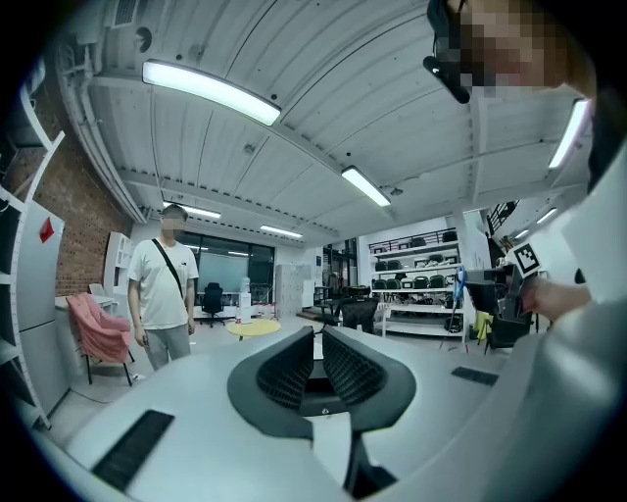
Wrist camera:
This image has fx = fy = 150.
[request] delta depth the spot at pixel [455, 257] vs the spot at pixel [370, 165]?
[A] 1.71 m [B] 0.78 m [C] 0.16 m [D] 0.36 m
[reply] [D]
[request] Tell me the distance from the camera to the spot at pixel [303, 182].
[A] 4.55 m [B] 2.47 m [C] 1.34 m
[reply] [B]
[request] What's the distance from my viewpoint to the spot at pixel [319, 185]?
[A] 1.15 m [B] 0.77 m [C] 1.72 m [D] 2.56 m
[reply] [D]
